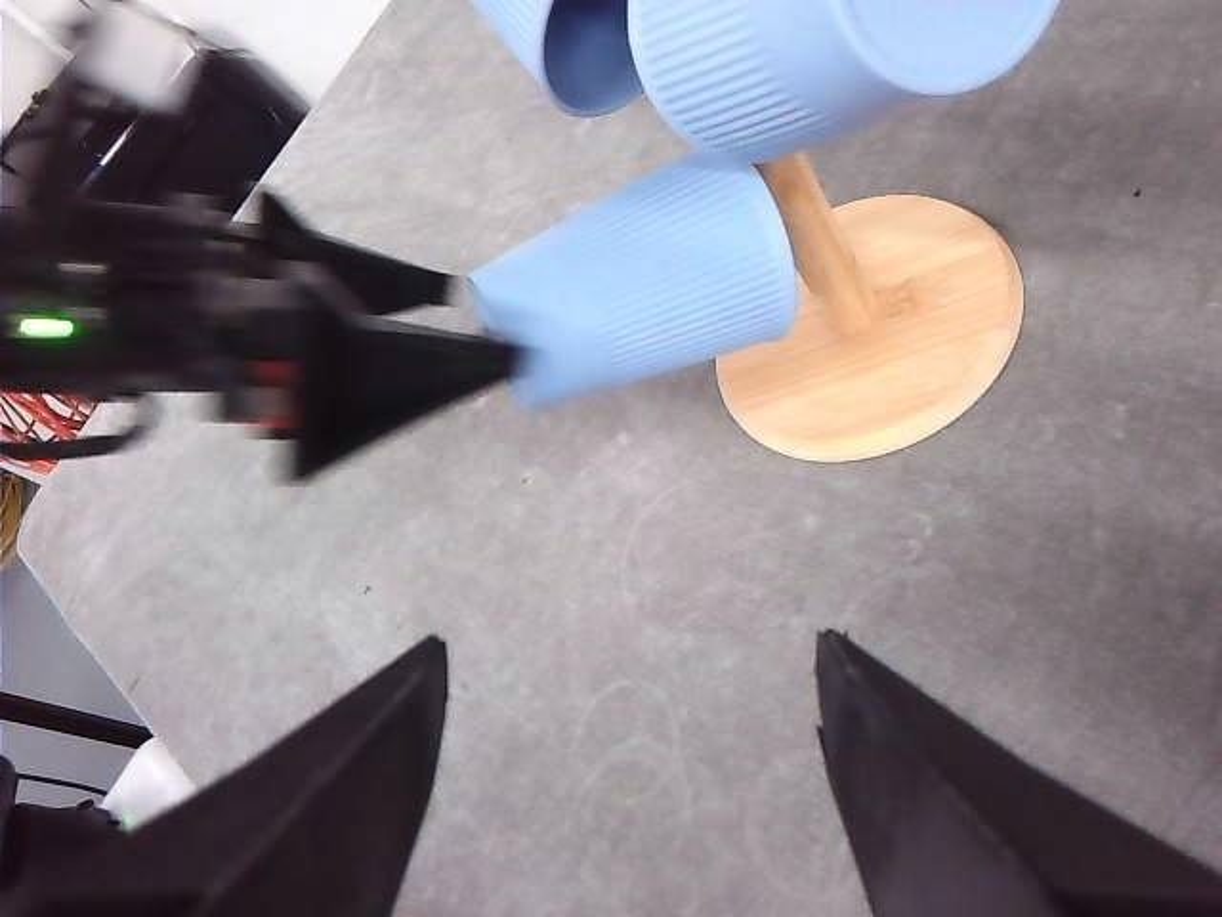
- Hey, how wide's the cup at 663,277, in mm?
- 67 mm
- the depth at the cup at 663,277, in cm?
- 30.3 cm
